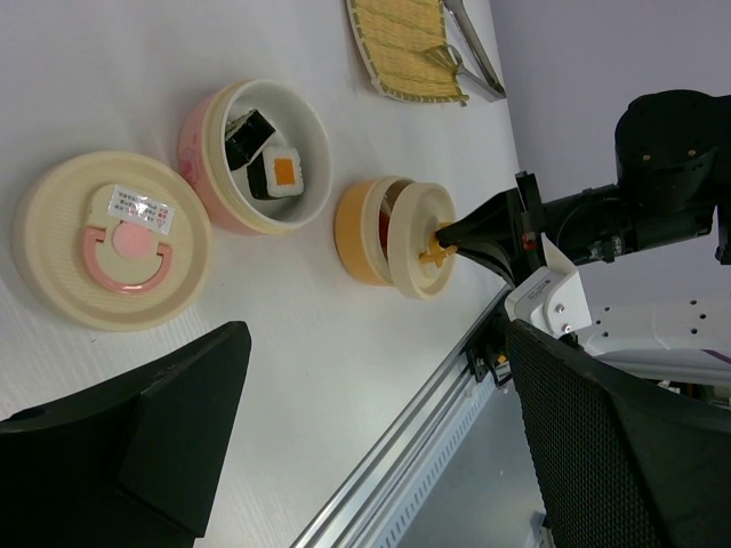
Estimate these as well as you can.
**Question:** Can you tell how far the spot at pixel <547, 218> is from the camera? Answer in cm.
**Answer:** 34.5 cm

**Question:** What's the distance to the spot at pixel <65, 147> from the camera position? Answer in cm.
**Answer:** 27.0 cm

**Question:** am i right that the spot at pixel <396, 331> is further from camera than the spot at pixel <597, 33>
**Answer:** No

**Question:** closer one? the spot at pixel <647, 512> / the spot at pixel <392, 355>
**Answer:** The spot at pixel <647, 512>

